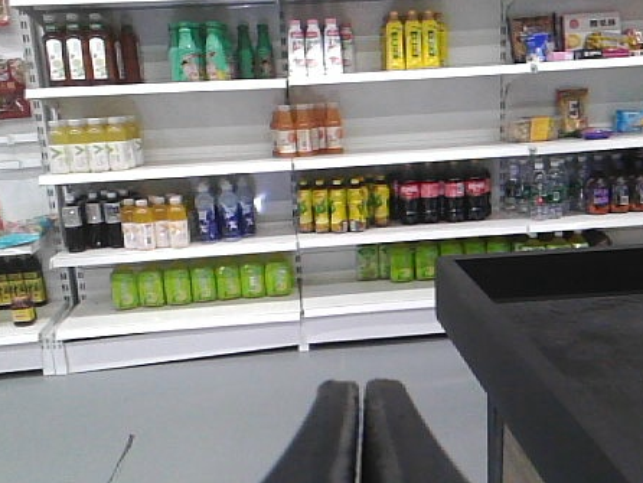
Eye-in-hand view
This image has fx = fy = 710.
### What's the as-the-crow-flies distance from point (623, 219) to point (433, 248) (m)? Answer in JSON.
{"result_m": 0.74}

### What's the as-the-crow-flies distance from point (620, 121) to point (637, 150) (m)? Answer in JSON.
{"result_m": 0.13}

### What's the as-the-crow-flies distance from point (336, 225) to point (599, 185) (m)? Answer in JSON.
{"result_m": 1.03}

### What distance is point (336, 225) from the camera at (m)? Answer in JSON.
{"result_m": 2.73}

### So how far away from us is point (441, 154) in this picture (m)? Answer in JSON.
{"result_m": 2.66}

